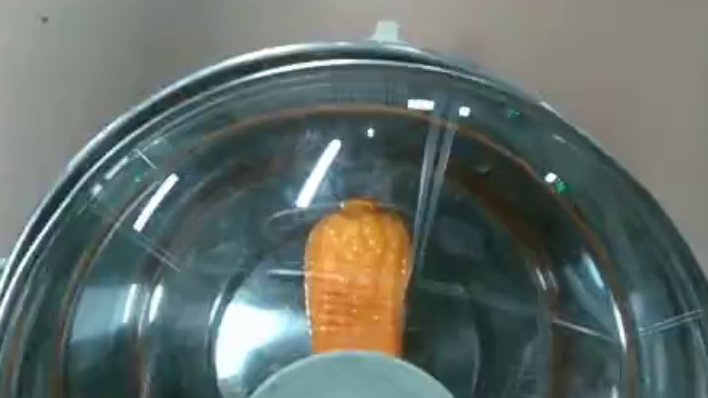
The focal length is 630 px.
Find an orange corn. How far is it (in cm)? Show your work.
Location: (357, 283)
Endpoints: (305, 274), (409, 276)
Apparent size = sqrt((409 - 305)^2 + (276 - 274)^2) = 104 px
Physical size: about 4.0 cm
Depth = focal length * physical size / apparent size = 630 * 4.0 / 104 = 24.2 cm
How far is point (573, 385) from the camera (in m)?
0.22
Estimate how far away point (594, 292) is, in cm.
20.8
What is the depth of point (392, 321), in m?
0.24
